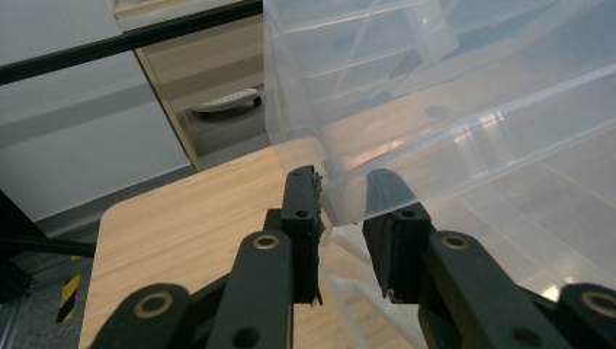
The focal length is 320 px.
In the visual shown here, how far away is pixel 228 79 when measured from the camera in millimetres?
1384

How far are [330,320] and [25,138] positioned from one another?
55.31 inches

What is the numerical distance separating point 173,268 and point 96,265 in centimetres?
10.7

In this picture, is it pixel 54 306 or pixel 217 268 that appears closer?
pixel 217 268

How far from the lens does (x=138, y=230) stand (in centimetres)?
42.1

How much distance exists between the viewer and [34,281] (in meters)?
1.172

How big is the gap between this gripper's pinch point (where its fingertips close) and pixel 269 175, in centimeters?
36.0

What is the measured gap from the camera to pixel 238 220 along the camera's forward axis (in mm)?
406

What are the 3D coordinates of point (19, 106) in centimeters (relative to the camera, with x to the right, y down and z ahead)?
(-101.7, -23.6, 110.3)

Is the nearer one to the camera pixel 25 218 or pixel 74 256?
pixel 25 218

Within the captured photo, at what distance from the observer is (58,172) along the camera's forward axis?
4.159 feet

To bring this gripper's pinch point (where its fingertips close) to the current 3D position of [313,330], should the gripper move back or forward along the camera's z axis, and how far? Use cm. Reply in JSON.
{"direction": "forward", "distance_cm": 17.0}

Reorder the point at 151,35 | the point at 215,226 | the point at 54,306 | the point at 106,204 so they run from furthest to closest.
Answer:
the point at 106,204
the point at 54,306
the point at 151,35
the point at 215,226

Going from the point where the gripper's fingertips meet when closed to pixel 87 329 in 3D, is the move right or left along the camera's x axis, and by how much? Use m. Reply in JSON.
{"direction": "left", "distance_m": 0.236}

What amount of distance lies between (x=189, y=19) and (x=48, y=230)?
3.733 ft

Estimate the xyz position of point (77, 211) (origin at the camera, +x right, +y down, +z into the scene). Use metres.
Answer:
(-1.014, 0.166, 1.375)

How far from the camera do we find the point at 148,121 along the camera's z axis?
131.1 cm

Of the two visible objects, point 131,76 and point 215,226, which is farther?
point 131,76

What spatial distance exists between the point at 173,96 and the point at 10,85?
51.4 centimetres

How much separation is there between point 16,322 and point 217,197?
1.140 meters

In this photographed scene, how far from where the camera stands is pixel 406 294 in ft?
0.267

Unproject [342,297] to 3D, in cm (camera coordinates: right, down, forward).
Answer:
(3.2, 11.7, 30.0)

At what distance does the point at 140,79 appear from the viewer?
3.994 ft

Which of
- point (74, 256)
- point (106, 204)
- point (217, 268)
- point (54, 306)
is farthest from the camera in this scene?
point (106, 204)

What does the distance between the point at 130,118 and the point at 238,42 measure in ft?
1.785

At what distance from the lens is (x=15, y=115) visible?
1.110 meters

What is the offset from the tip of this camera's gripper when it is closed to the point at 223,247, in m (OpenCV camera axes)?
(-0.111, 0.080, 0.260)
